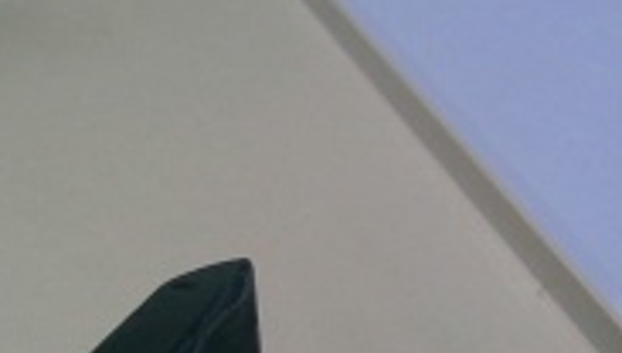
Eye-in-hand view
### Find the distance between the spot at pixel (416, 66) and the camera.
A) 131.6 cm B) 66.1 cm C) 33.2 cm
C)

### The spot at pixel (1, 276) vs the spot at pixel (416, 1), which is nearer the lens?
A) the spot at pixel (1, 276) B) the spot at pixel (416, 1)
A)

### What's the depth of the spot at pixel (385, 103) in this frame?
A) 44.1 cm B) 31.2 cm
B)

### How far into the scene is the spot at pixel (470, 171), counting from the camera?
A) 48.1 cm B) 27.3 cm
B)

